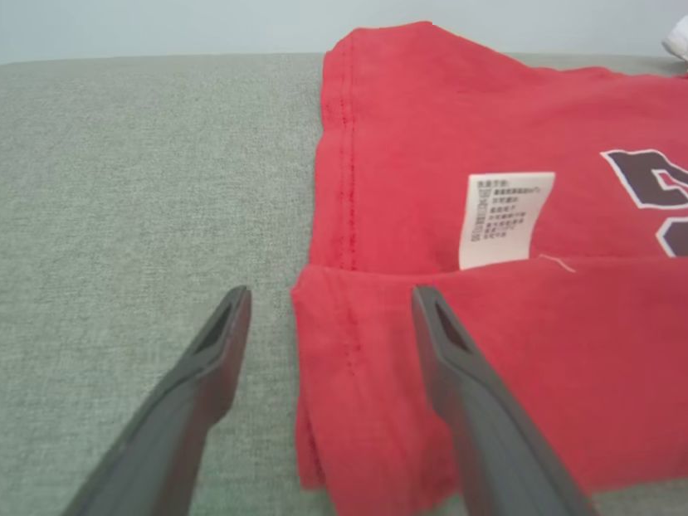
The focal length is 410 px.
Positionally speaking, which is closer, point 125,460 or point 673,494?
point 125,460

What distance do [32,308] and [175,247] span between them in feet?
0.175

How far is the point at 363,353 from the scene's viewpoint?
0.411ft

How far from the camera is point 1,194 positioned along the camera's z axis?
17.0cm

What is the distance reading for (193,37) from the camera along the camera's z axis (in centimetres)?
43.6

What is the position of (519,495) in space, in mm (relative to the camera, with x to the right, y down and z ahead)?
(27, 37, 60)

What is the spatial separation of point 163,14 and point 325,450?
474 mm

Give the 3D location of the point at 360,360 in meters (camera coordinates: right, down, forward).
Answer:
(0.005, 0.032, 0.124)

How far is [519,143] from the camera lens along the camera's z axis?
0.688 feet

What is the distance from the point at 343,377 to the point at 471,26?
47.1 centimetres

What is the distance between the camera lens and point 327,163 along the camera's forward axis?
186 mm

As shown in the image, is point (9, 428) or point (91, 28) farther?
point (91, 28)

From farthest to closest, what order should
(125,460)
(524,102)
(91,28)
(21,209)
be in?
1. (91,28)
2. (524,102)
3. (21,209)
4. (125,460)

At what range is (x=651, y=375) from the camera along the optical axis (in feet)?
0.415

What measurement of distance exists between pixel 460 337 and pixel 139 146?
180 millimetres

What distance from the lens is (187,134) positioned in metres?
0.202

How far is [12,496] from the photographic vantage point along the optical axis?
0.318 feet

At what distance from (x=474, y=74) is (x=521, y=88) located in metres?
0.032

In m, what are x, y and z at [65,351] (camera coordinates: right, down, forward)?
(-0.091, 0.030, 0.123)

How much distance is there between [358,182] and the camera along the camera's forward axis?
0.584ft

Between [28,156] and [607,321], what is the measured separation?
10.21 inches

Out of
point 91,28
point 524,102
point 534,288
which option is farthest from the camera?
point 91,28

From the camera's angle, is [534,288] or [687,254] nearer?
[534,288]
